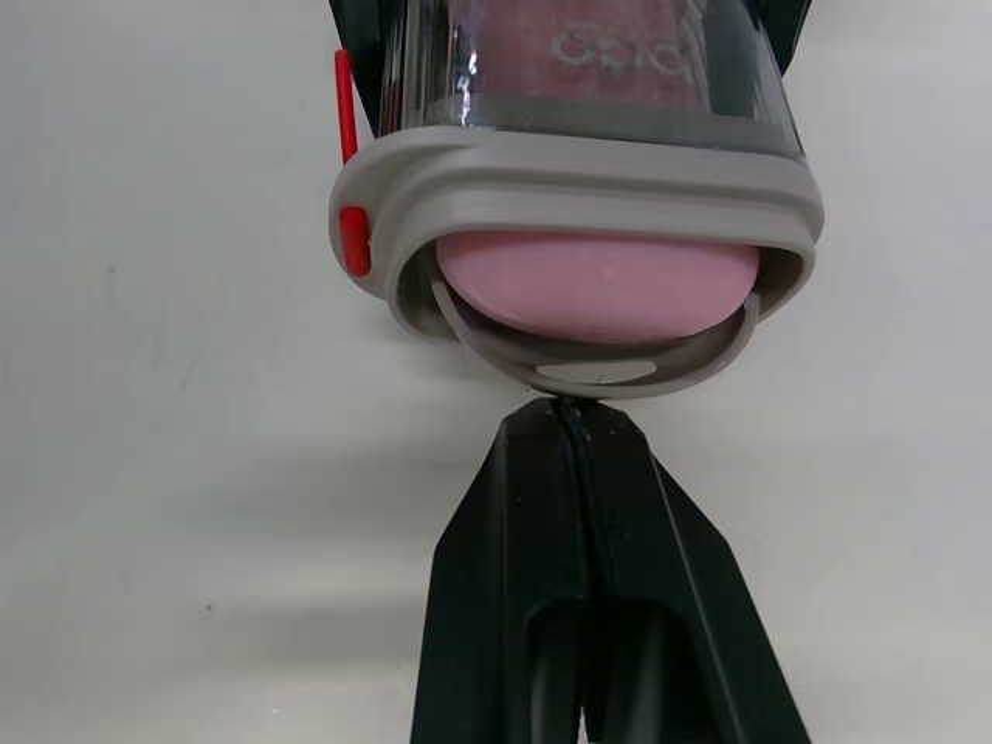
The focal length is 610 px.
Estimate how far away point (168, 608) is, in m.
0.104
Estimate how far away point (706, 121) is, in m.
0.078
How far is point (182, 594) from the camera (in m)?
0.105
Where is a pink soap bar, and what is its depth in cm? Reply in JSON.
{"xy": [577, 287], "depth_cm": 7.6}
